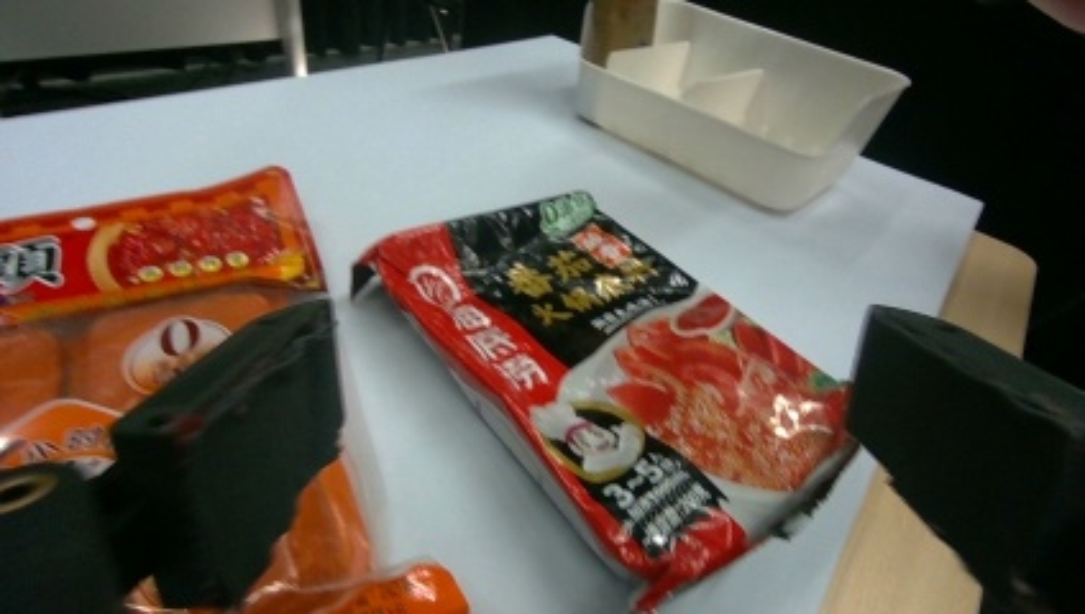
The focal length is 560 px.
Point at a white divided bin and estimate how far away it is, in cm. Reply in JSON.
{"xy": [735, 98], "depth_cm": 48.0}
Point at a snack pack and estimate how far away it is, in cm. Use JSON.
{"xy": [669, 418], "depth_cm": 19.5}
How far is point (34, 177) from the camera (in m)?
0.30
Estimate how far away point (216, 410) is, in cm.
6.1
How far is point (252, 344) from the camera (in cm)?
7.5
